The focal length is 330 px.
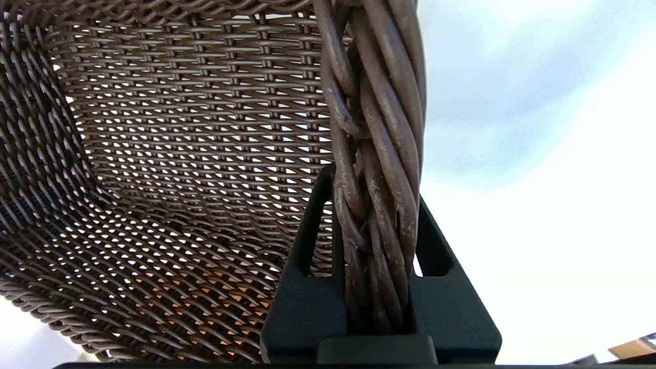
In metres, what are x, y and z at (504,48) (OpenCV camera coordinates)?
(0.117, -0.092, 0.220)

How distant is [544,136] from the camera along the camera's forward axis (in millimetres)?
235

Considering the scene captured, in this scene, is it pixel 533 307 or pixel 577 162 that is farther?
pixel 533 307

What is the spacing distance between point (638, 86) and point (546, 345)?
23.9 centimetres

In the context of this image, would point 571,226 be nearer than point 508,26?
No

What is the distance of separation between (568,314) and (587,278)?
0.043 meters

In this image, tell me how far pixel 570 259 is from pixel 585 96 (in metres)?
0.132

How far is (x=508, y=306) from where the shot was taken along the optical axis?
0.309m

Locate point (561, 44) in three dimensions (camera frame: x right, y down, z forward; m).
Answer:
(0.147, -0.090, 0.208)

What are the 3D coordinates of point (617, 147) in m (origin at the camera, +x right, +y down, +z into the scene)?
(0.194, -0.026, 0.220)

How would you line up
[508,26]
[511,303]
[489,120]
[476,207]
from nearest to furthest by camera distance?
[508,26] → [489,120] → [476,207] → [511,303]

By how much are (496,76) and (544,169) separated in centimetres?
7.9

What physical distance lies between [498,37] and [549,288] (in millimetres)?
214

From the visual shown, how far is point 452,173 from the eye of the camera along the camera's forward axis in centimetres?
27.1

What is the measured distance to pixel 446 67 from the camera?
238mm

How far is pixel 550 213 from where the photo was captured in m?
0.257

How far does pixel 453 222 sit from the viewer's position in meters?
0.291

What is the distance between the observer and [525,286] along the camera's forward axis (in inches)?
11.54

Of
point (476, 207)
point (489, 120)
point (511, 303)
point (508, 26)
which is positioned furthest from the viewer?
point (511, 303)

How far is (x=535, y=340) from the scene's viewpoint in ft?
1.026

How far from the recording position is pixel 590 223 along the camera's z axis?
0.249 metres

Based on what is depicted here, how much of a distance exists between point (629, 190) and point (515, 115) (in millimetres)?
93

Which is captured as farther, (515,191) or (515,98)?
(515,191)
